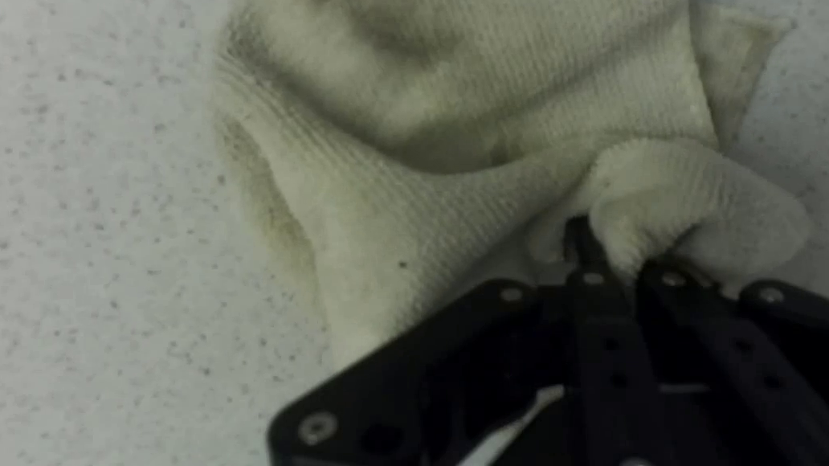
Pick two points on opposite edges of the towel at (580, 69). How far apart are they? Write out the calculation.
Real span ≈ 15.6 cm
Opposite edges: (220, 150), (782, 25)
Apparent span = sqrt((782 - 220)^2 + (150 - 25)^2) = 576 px
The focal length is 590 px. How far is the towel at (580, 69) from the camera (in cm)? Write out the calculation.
Depth = focal length * real span / apparent span = 590 * 15.6 / 576 = 16.0 cm
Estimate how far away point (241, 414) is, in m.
0.187
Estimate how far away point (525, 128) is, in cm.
16.4
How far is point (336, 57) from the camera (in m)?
0.153
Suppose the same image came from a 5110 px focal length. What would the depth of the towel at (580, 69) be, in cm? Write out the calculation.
Depth = focal length * real span / apparent span = 5110 * 15.6 / 576 = 138.4 cm
